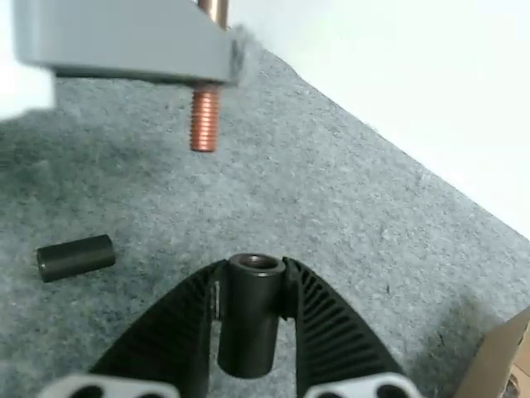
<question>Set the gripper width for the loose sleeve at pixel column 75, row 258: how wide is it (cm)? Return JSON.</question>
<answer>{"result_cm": 1.7}</answer>
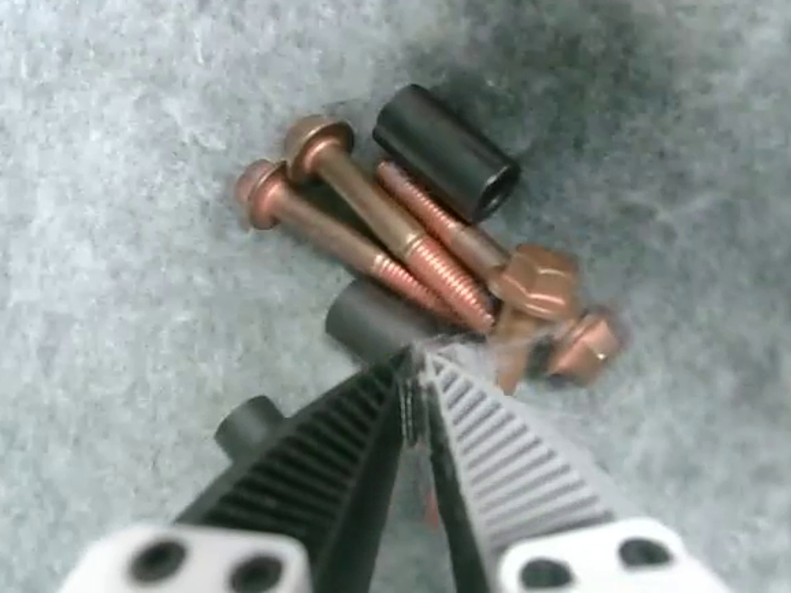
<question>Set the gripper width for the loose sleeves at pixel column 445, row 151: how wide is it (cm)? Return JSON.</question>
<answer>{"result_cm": 1.7}</answer>
